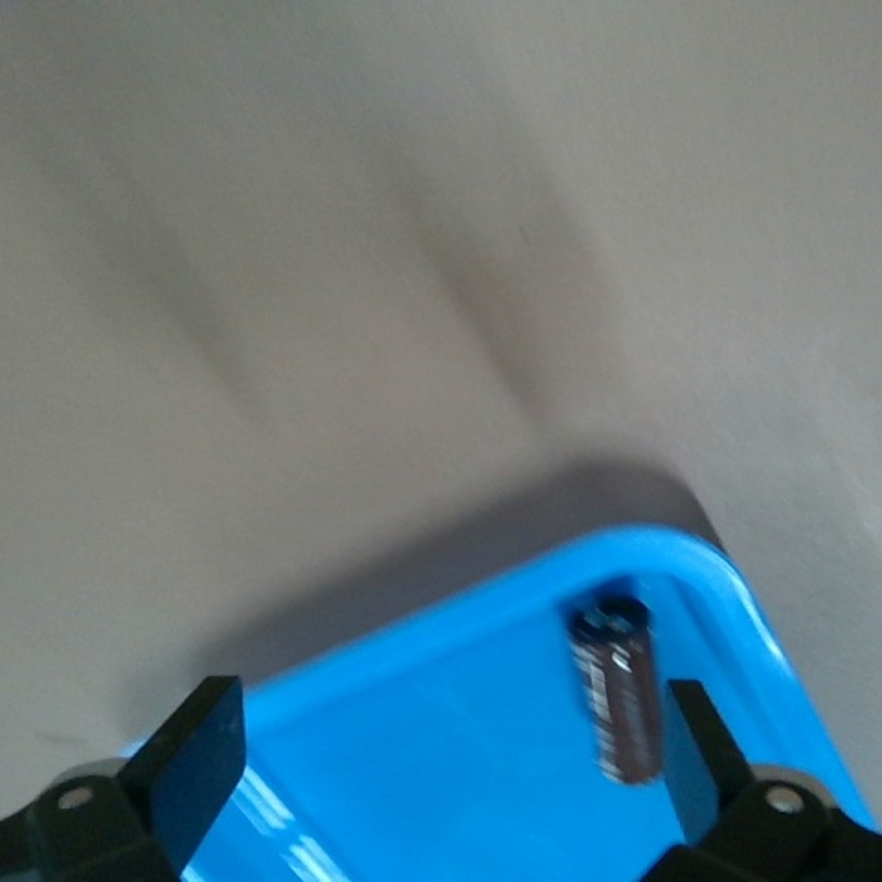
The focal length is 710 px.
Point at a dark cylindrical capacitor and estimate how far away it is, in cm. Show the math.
Location: (620, 689)
Endpoints: (604, 591), (631, 786)
Apparent size = sqrt((631 - 604)^2 + (786 - 591)^2) = 197 px
Actual size: about 7.1 cm
Depth = focal length * actual size / apparent size = 710 * 7.1 / 197 = 25.6 cm
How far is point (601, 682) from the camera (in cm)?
24.0
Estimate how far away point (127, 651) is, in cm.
29.2
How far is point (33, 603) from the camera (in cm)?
28.8
